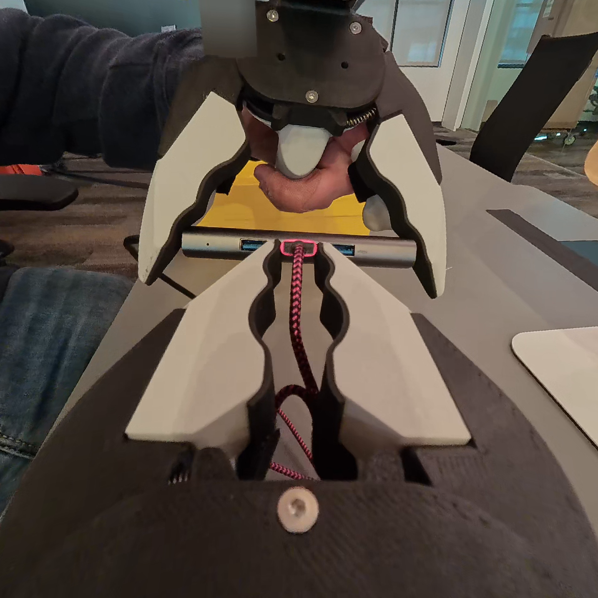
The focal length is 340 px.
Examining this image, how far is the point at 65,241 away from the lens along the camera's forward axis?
1932mm

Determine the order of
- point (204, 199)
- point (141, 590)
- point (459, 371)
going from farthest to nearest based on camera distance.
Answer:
1. point (204, 199)
2. point (459, 371)
3. point (141, 590)

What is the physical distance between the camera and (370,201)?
0.190 meters

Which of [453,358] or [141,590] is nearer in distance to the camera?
[141,590]

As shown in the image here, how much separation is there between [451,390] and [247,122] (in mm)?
182

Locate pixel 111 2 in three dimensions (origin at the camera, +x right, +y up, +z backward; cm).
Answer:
(-162.9, 259.4, -274.3)

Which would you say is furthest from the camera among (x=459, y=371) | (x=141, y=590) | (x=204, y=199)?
(x=204, y=199)

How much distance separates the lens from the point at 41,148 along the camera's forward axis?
313mm

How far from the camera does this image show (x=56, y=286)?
1.256 feet

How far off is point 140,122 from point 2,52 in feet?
0.418

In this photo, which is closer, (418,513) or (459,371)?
(418,513)

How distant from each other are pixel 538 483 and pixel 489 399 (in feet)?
0.054

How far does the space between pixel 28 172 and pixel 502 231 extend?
11.049 ft

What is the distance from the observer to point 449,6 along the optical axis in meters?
4.081

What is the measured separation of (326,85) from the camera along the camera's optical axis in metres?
0.153

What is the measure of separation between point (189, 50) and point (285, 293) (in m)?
0.252

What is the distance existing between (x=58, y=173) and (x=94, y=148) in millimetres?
3359

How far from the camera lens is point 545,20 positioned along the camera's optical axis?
11.359 ft

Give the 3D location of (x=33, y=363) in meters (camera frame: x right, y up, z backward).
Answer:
(-0.252, -0.059, -0.323)

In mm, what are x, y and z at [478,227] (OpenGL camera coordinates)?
(307, 126, -566)

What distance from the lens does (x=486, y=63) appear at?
4.212 metres

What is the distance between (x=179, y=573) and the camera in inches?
1.80
